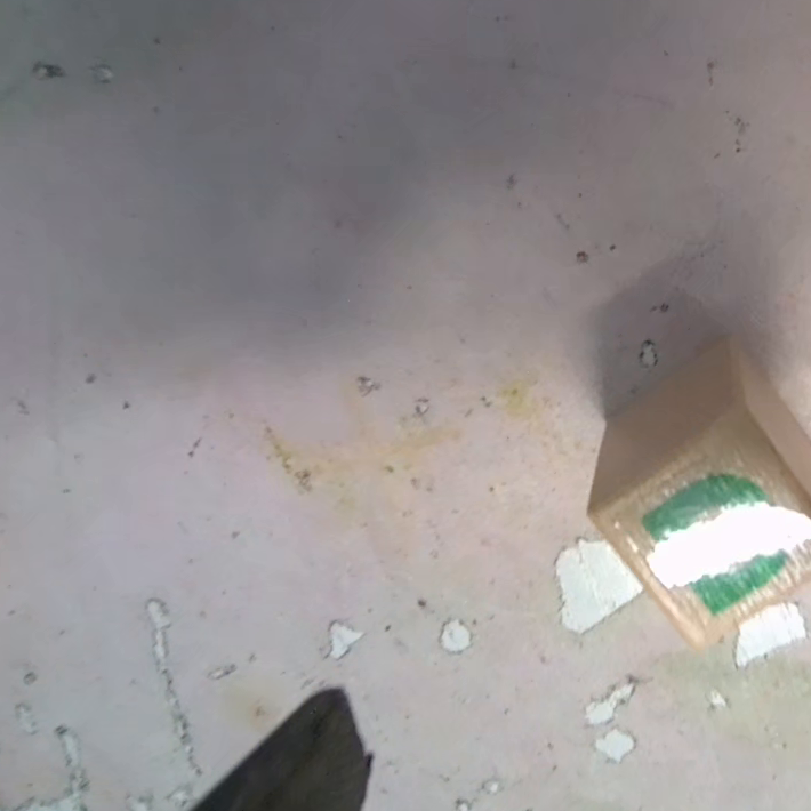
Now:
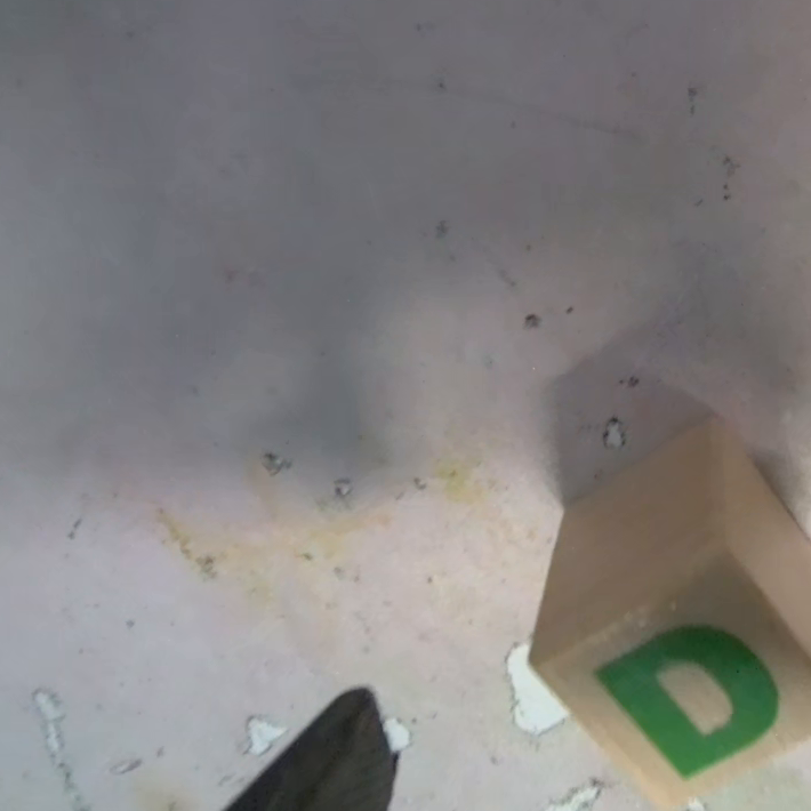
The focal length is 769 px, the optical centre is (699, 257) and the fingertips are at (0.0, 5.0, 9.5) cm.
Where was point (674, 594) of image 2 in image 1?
[705, 451]
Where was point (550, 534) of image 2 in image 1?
[594, 445]
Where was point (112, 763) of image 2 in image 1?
[209, 669]
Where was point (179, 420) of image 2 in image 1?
[288, 349]
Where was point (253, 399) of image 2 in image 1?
[350, 329]
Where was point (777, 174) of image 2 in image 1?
[778, 131]
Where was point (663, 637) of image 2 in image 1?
[699, 483]
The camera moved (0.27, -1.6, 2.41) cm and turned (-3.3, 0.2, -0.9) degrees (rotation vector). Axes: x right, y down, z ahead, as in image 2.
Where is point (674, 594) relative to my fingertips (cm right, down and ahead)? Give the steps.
In image 1: (705, 451)
Lens distortion: small
With the camera's turn undone = (705, 451) rotated by (3.3, -0.2, 0.9) degrees = (700, 405)
Parallax in y = 405 - 594 = -189 px
Pixels from centre = 405 - 257 = 148 px
Depth = (focal length * move down - pixels from centre * move ahead) / parallax = (769 * (-1.6) - 148 * 2.41) / (-189) = (-1230.4 - 356.68) / (-189) = -1587.08 / (-189) = 8.4 cm
Right of the camera: about -0.3 cm
Down from the camera: about 3.4 cm
From the fingertips = (right, down, depth) - fingertips = (-0.3, 3.4, 8.4) - (0.0, 5.0, 9.5) = (-0.3, -1.6, -1.1) cm
Between the fingers? no
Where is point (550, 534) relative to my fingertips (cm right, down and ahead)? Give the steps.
In image 1: (594, 445)
Lens distortion: small
With the camera's turn undone = (594, 445) rotated by (3.3, -0.2, 0.9) degrees = (590, 397)
Parallax in y = 397 - 534 = -137 px
Pixels from centre = 397 - 257 = 140 px
Depth = (focal length * move down - pixels from centre * move ahead) / parallax = (769 * (-1.6) - 140 * 2.41) / (-137) = (-1230.4 - 337.4) / (-137) = -1567.8 / (-137) = 11.4 cm
Right of the camera: about -2.2 cm
Down from the camera: about 3.8 cm
From the fingertips = (right, down, depth) - fingertips = (-2.2, 3.8, 11.4) - (0.0, 5.0, 9.5) = (-2.2, -1.2, 1.9) cm
Between the fingers? no
